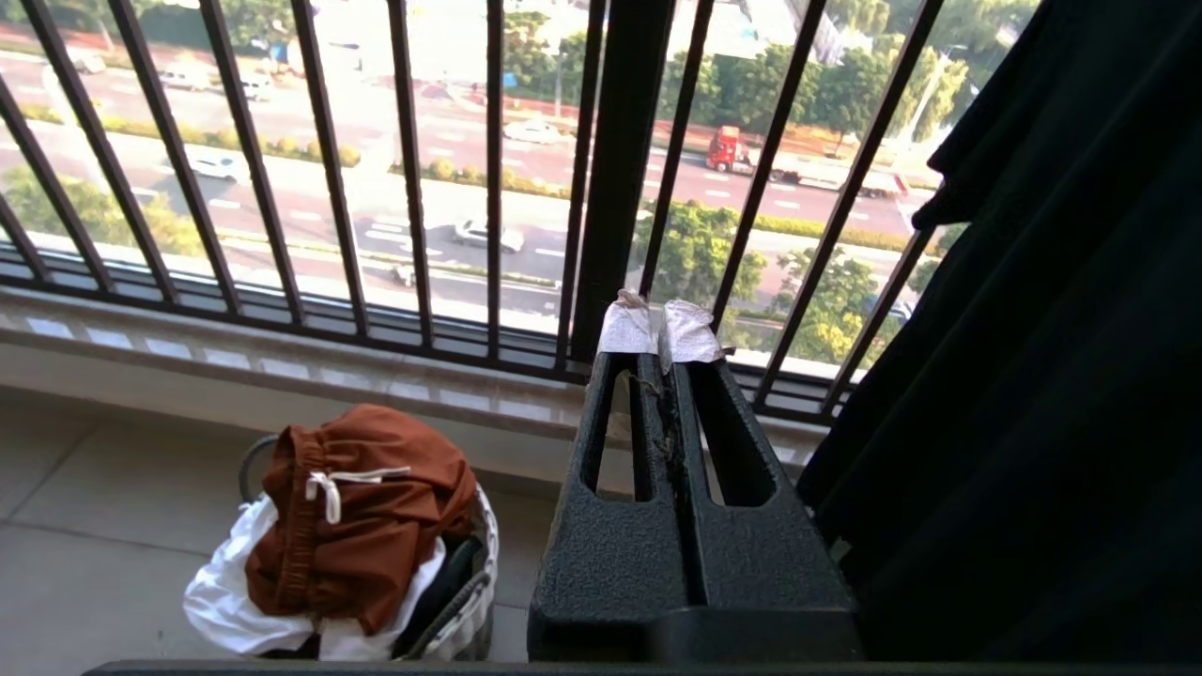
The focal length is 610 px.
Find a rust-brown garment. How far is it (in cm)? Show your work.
Position in the image: (327, 569)
Endpoints: (343, 618), (387, 407)
Size in pixels = sqrt((387 - 343)^2 + (618 - 407)^2) = 216 px
Real size: about 29.1 cm
Distance = focal length * real size / size in pixels = 610 * 29.1 / 216 = 82.2 cm
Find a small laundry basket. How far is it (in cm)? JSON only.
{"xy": [456, 637], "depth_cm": 80.3}
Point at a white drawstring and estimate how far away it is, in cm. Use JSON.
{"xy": [323, 480], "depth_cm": 79.2}
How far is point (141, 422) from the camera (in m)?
1.374
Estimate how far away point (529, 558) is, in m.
1.258
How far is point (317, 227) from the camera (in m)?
1.092
